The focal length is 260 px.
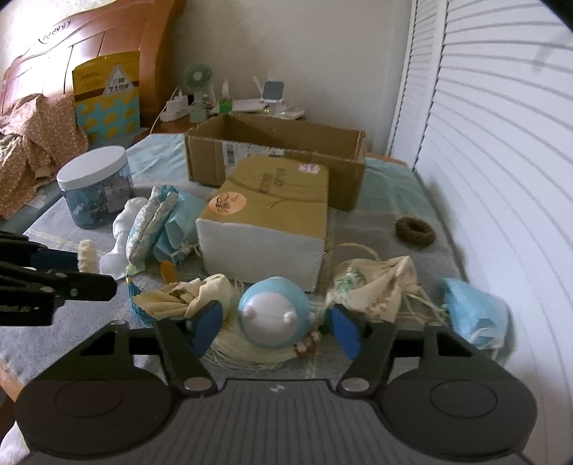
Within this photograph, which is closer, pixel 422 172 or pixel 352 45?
pixel 422 172

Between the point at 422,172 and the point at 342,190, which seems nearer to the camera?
the point at 342,190

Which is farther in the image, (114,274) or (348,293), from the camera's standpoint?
(114,274)

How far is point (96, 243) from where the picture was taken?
248mm

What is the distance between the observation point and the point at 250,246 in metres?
0.193

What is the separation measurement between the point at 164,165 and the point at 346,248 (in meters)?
0.319

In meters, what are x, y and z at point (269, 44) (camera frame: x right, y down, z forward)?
(-0.031, -0.740, 0.774)

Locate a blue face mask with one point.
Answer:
[472,315]

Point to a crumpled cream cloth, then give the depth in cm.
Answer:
(186,300), 17.0 cm

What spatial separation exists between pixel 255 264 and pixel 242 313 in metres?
0.058

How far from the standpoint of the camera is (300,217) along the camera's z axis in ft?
0.634

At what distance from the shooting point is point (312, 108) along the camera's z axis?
905 mm

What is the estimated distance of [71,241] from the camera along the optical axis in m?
0.247

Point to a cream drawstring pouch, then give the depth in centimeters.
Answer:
(372, 290), 17.5 centimeters

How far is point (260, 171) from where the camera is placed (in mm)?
246

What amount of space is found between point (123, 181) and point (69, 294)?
8.56 inches

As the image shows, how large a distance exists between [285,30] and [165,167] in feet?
2.504

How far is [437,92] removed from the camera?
1.196ft

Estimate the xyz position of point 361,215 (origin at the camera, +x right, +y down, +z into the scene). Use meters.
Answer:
(0.098, -0.036, 0.301)

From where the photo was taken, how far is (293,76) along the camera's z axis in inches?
33.09
